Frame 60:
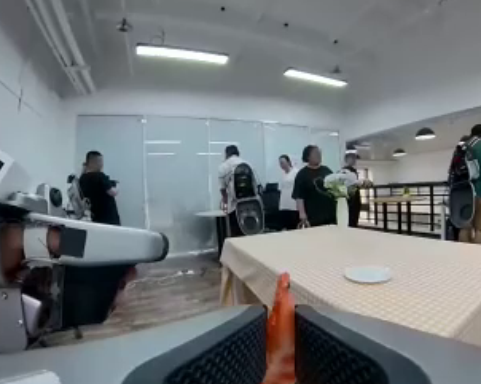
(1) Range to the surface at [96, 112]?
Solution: 3.51 m
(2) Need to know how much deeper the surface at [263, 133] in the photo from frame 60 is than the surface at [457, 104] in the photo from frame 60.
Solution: 1.78 m
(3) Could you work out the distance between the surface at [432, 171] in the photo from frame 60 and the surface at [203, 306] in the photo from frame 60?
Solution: 7.16 m
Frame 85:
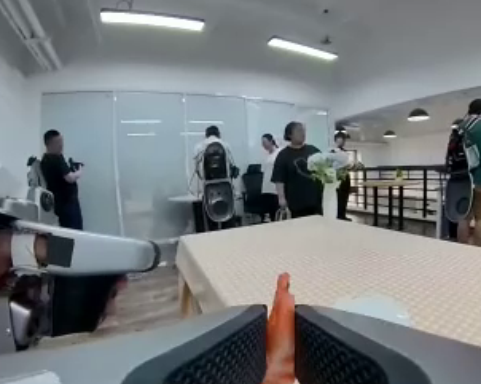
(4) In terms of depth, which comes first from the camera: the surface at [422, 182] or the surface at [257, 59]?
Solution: the surface at [422, 182]
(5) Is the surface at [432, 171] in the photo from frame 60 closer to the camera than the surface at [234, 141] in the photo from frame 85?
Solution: no
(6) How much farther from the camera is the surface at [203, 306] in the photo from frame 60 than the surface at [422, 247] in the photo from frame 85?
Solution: 1.40 m
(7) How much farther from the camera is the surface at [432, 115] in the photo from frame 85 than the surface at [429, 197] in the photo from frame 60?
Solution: 1.42 m
